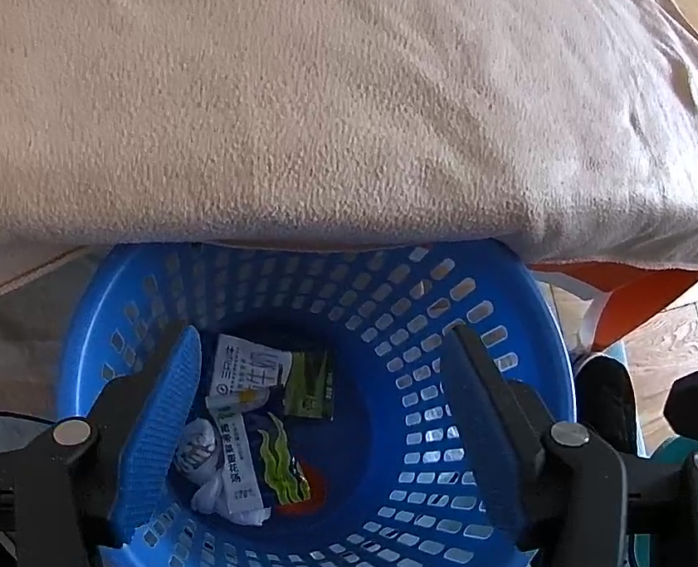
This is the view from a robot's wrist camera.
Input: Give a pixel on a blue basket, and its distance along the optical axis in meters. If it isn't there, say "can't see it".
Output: (x=371, y=475), 0.424 m
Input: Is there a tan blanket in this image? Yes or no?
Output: yes
